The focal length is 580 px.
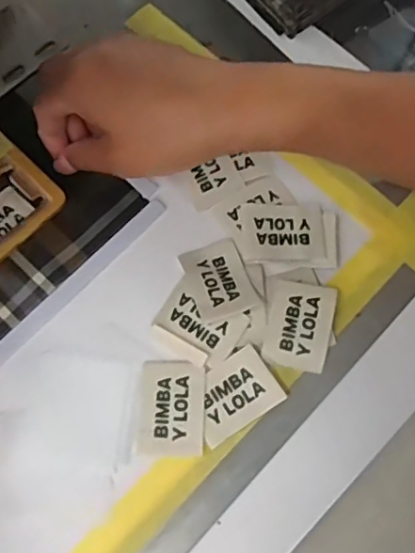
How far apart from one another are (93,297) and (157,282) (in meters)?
0.04

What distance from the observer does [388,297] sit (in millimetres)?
336

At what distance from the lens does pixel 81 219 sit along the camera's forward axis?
35.4cm

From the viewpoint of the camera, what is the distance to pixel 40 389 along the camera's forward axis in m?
0.32

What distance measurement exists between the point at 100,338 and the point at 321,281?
0.13 meters

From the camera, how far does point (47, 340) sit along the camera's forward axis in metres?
0.32

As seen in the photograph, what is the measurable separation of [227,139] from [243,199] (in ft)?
0.23

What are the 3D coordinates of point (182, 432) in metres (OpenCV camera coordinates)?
(-0.013, 0.082, 0.309)

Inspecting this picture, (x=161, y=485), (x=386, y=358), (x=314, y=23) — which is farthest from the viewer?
(x=314, y=23)

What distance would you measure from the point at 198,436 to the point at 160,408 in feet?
0.08

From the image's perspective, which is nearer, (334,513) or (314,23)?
(334,513)

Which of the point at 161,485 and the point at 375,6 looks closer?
the point at 161,485

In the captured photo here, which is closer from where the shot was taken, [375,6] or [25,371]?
[25,371]

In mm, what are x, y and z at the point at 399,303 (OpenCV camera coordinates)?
(111, 15, 335)

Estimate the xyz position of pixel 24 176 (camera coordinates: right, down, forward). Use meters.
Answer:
(-0.106, -0.058, 0.331)

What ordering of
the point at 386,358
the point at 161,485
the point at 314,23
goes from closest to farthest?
1. the point at 161,485
2. the point at 386,358
3. the point at 314,23

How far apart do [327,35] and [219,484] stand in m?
0.30

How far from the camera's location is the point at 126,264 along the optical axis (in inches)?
13.26

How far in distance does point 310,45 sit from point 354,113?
0.443 ft

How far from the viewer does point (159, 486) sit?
11.94 inches

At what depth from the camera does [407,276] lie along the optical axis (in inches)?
13.37

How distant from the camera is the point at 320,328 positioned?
0.32 metres

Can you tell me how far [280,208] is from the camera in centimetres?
34.5
